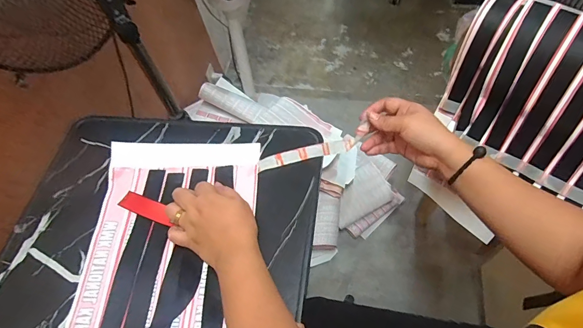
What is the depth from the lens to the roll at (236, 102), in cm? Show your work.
Edge pixels: (199, 89), (264, 121)
Real size across the view ≈ 22.2 cm
Size in the image = sqrt((264 - 199)^2 + (121 - 89)^2) = 72 px
Focal length ≈ 350 px
Depth = focal length * real size / size in the image = 350 * 22.2 / 72 = 107.9 cm
